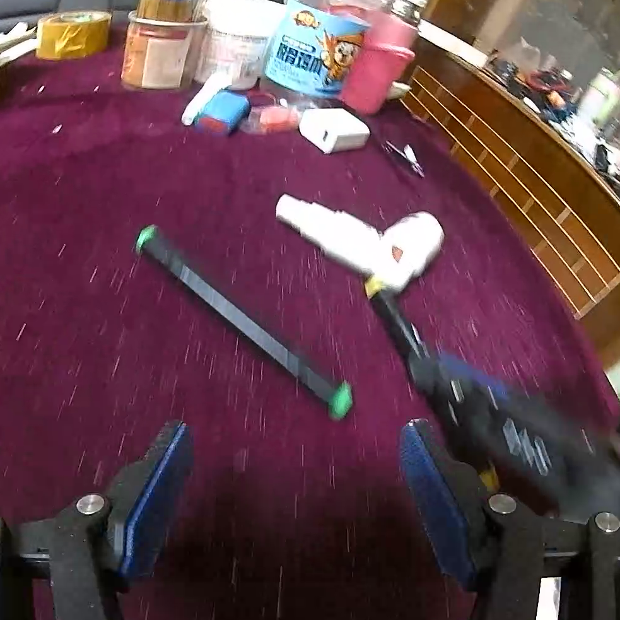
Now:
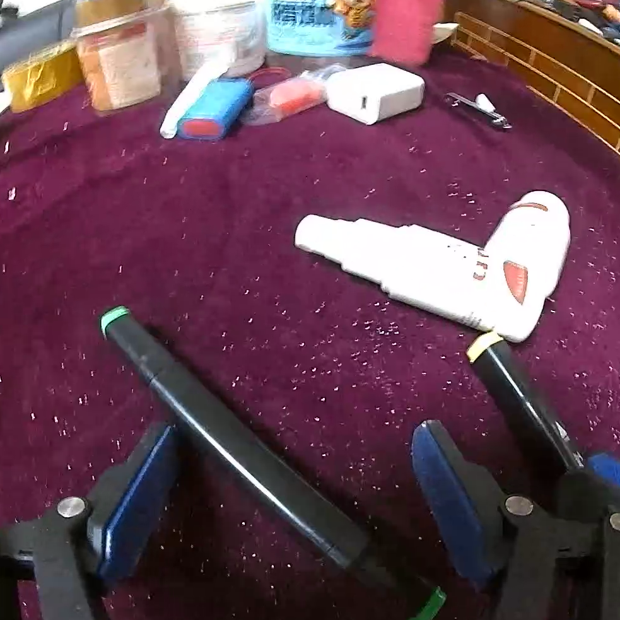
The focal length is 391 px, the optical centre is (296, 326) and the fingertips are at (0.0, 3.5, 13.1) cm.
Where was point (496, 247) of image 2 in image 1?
[388, 236]
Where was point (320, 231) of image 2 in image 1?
[290, 206]
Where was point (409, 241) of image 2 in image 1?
[341, 221]
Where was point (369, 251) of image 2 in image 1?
[318, 225]
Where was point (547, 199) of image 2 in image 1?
[427, 217]
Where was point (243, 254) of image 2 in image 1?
[238, 212]
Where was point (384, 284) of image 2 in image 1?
[322, 247]
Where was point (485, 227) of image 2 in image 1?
[386, 229]
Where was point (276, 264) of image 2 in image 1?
[259, 222]
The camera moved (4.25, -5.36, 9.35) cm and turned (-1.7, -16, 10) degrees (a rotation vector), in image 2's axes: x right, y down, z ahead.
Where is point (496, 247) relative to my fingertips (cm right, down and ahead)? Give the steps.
Match in image 1: (388, 236)
Lens distortion: large, but it mostly cancels out here
Without the rotation = (388, 236) rotated by (1.7, 16, -10) degrees = (494, 186)
Parallax in y = 186 − 247 = -61 px
Pixels from centre = 186 − 326 = -140 px
Depth = (focal length × move down − pixels from centre × move ahead) / parallax = (391 × (-5.36) − (-140) × 9.35) / (-61) = (-2095.76 − (-1309)) / (-61) = -786.76 / (-61) = 12.9 cm
Right of the camera ≈ 7.3 cm
Down from the camera ≈ -2.9 cm
Offset = (right, down, depth) − fingertips = (7.3, -2.9, 12.9) − (0.0, 3.5, 13.1) = (7.3, -6.4, -0.2) cm
If I closed now, would that point be between the fingertips? no
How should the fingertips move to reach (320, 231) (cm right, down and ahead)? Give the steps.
Match in image 1: (290, 206)
Lens distortion: small
Without the rotation = (290, 206) rotated by (1.7, 16, -10) degrees = (378, 183)
Parallax in x = 378 − 320 = 58 px
Pixels from centre = 378 − 296 = 82 px
Depth = (focal length × move right − pixels from centre × move ahead) / parallax = (391 × 4.25 − 82 × 9.35) / 58 = (1661.75 − 766.7) / 58 = 895.05 / 58 = 15.4 cm
Right of the camera = (x − centre x) × depth / focal length = (320 − 296) × 15.4 / 391 = 0.9 cm
Down from the camera = (y − centre y) × depth / focal length = (231 − 326) × 15.4 / 391 = -3.7 cm
Offset = (right, down, depth) − fingertips = (0.9, -3.7, 15.4) − (0.0, 3.5, 13.1) = (0.9, -7.2, 2.3) cm
If I closed now, would that point be between the fingertips? no
